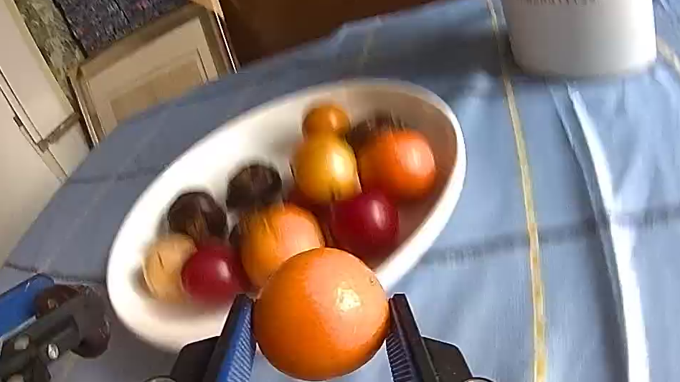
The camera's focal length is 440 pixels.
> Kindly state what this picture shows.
The picture shows a gripper holding an orange fruit near a white bowl of assorted fruits on a table with a blue cloth.
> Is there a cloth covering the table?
Yes, there is.
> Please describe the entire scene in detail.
A gripper holds a round orange fruit in the foreground, in front of a white oval bowl filled with orange, yellow, red and dark brown fruits. The bowl rests on a table covered with a blue cloth that has yellow and white stripes, and a white container stands near the upper right. Pale cabinet-like panels and a brown surface are visible in the background.
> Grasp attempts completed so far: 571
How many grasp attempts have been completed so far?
A total of 571 grasp attempts have been completed.
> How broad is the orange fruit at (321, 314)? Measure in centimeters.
3.6 cm
